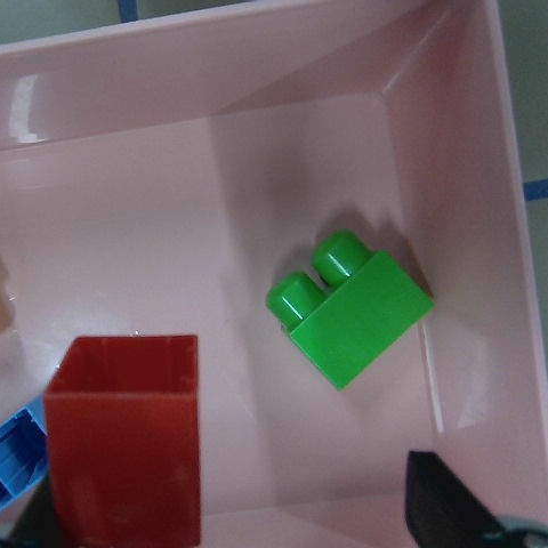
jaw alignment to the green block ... 57 mm to the right and 24 mm up
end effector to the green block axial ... 102 mm
